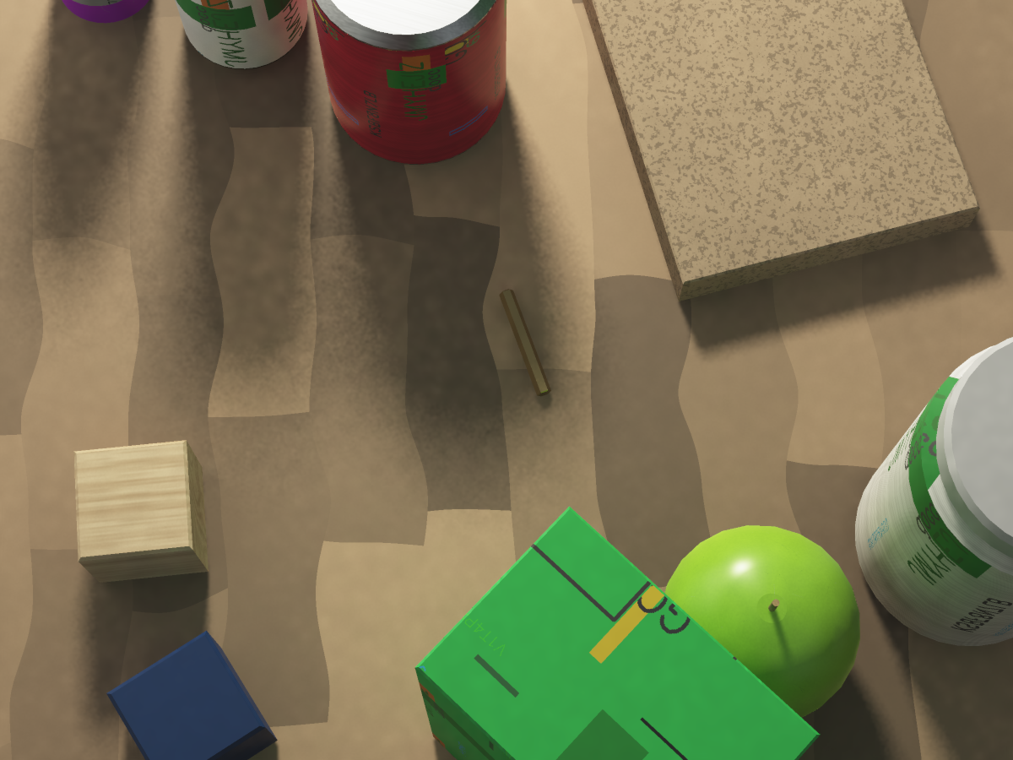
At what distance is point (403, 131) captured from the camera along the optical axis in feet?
2.462

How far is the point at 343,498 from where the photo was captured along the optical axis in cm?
74.3

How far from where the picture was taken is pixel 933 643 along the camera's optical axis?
72.7 cm

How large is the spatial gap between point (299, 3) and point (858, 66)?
0.232 meters

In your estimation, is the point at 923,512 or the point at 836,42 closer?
the point at 923,512

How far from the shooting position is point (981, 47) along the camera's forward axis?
31.63 inches

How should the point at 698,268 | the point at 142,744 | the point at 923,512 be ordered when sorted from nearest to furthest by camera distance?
the point at 923,512
the point at 142,744
the point at 698,268

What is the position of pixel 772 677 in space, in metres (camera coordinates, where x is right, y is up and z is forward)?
(0.093, -0.104, 0.662)

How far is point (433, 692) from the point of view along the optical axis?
1.870 ft

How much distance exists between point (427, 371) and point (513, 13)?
164 mm

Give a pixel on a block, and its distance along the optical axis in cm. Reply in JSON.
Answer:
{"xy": [192, 708], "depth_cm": 67.7}

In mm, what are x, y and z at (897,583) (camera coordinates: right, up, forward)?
(143, -74, 692)

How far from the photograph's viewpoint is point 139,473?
0.702 m

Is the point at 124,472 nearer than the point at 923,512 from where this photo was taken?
No

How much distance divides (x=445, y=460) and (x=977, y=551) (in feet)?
0.740

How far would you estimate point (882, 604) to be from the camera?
0.725 m

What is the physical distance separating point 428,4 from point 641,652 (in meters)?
0.262

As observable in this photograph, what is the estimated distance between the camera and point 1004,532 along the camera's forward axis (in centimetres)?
59.1
